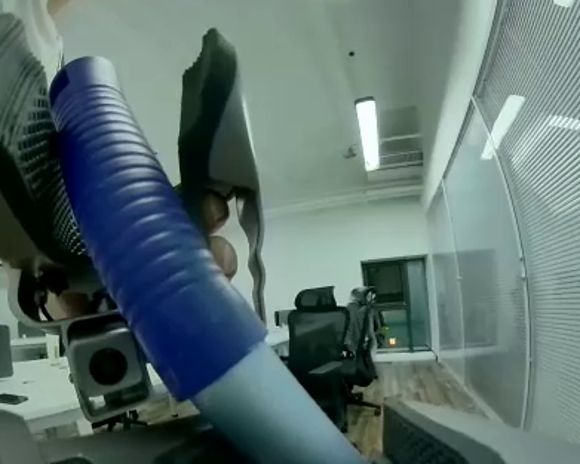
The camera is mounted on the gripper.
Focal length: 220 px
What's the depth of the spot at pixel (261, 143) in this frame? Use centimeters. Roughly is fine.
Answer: 362
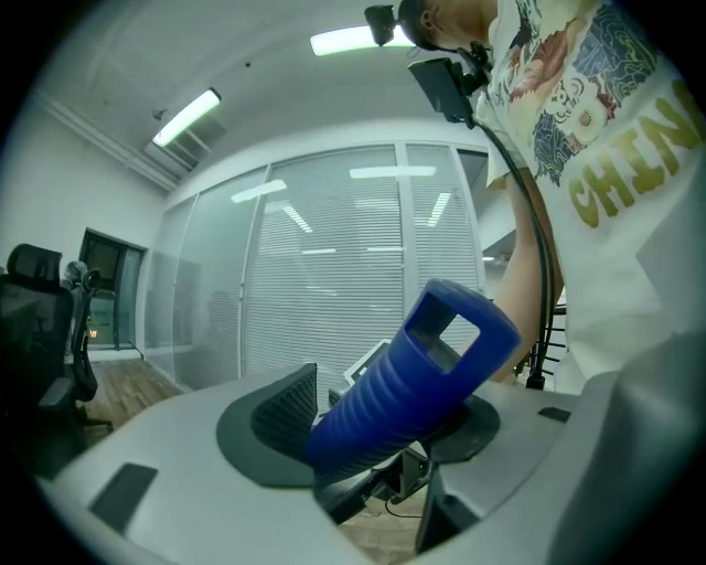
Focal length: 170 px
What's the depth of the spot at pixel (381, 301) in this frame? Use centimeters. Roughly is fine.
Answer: 101
